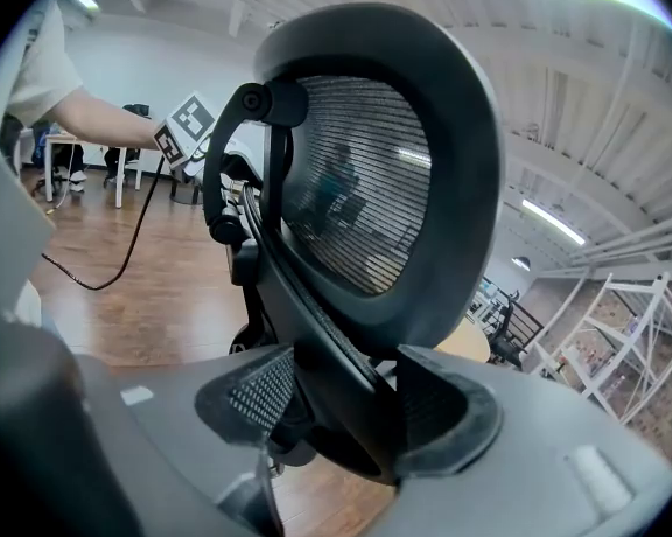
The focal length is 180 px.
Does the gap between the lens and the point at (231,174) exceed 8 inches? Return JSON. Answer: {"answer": true}
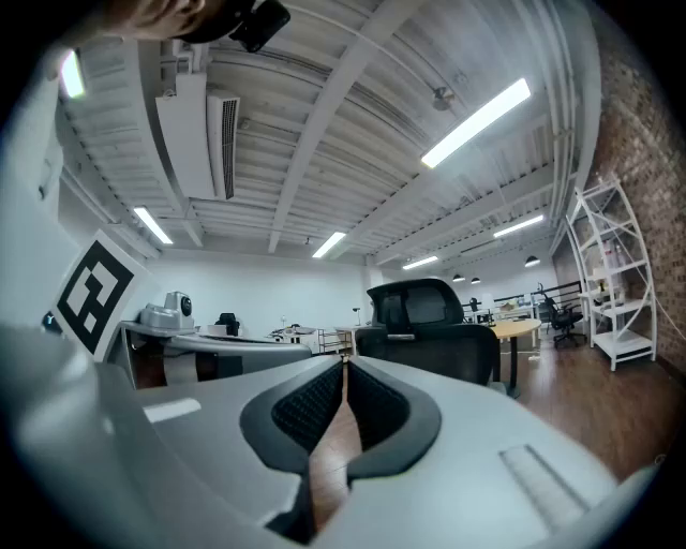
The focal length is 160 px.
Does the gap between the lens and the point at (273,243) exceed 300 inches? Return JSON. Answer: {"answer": false}
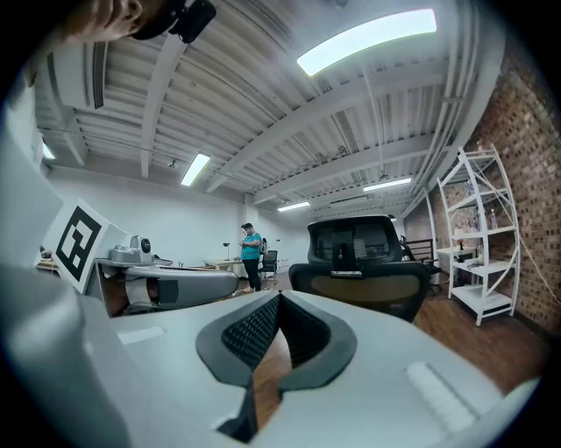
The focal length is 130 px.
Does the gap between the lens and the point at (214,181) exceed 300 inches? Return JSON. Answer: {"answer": false}
